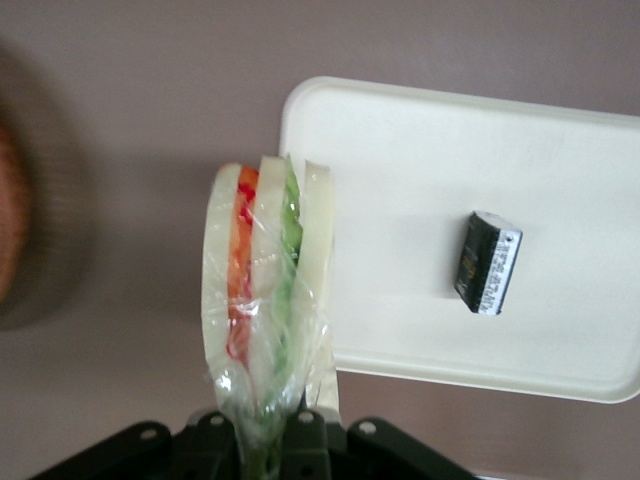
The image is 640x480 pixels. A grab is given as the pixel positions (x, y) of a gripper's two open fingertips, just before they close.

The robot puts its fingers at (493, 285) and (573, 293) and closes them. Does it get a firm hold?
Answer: No

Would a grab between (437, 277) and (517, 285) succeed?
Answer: Yes

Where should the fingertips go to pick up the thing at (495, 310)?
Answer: [[443, 253], [524, 262]]

